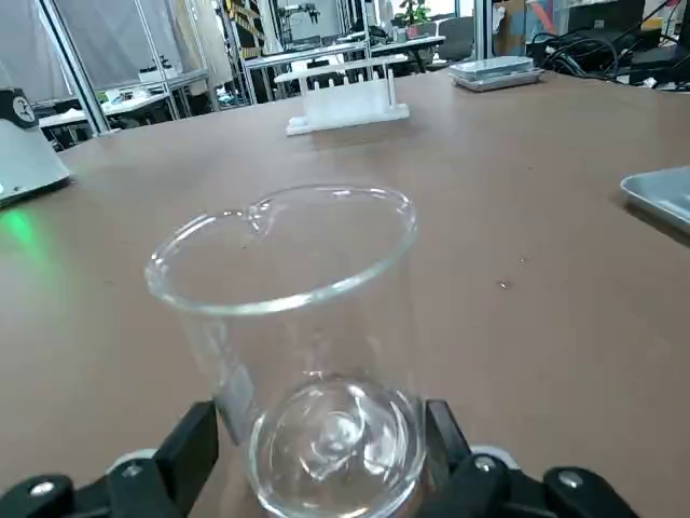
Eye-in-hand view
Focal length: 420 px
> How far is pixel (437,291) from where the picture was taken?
25.6cm
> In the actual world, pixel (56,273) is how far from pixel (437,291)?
33.8cm
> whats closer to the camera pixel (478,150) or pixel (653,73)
Pixel (478,150)
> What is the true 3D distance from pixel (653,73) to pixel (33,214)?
98.0cm
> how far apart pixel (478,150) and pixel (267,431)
43.9cm
